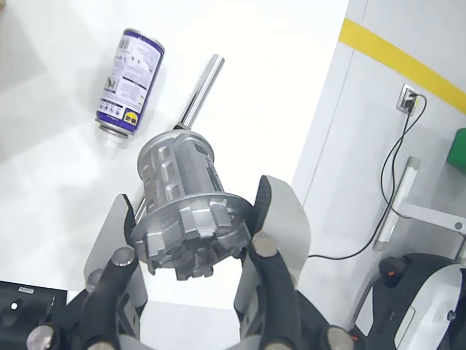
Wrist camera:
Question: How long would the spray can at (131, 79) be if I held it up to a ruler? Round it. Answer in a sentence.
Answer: The longest visible dimension of the spray can at (131, 79) is 4 in.

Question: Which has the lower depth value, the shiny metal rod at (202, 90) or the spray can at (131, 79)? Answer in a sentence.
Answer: In the comparison between the shiny metal rod at (202, 90) and the spray can at (131, 79), the closer to the camera is the spray can.

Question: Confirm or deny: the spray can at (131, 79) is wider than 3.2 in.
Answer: No

